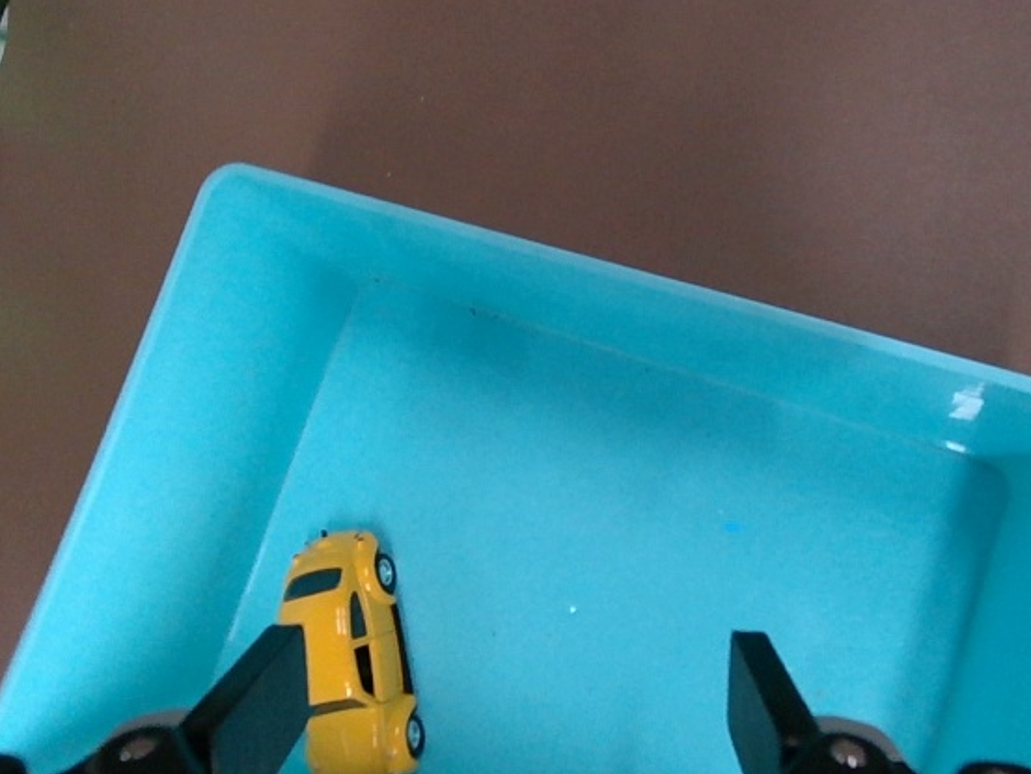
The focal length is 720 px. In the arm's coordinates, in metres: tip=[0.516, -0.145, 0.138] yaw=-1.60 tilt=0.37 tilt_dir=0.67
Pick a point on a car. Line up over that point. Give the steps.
Car: at (357, 655)
Spot straight below the gripper: (625, 580)
Gap right in the image: about -0.106 m
Gap up in the image: about -0.028 m
Image right, in the arm's axes = (cos(yaw), sin(yaw)) = (cos(-1.60), sin(-1.60)) = (-0.029, -1.000)
Image up, in the arm's axes = (-sin(yaw), cos(yaw)) = (1.000, -0.029)
Move = gap right * image right + gap up * image up = -0.106 * (-0.029, -1.000) + (-0.028) * (1.000, -0.029) = (-0.025, 0.107) m
Target = tip + move = (0.516, -0.145) + (-0.025, 0.107) = (0.491, -0.038) m
Length of the move = sqrt((-0.025)^2 + 0.107^2) = 0.110 m
Lined up before moving (within 0.02 m)? 0.110 >= 0.02, so no
